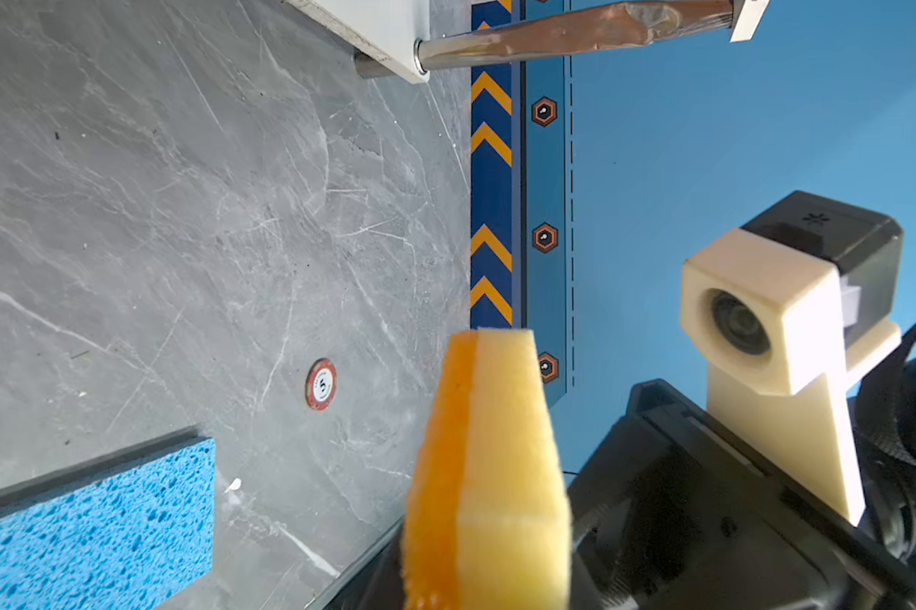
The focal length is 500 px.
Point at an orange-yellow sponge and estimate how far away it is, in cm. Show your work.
Location: (455, 605)
Endpoints: (406, 518), (570, 518)
Apparent size = 570 - 406 = 164 px
Real size ≈ 2.3 cm
Depth = focal length · real size / apparent size = 500 · 2.3 / 164 = 7.0 cm
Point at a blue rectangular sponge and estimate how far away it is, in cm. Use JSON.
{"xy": [66, 562], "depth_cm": 23.5}
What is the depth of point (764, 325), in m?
0.123
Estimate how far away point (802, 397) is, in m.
0.137
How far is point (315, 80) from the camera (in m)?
0.432
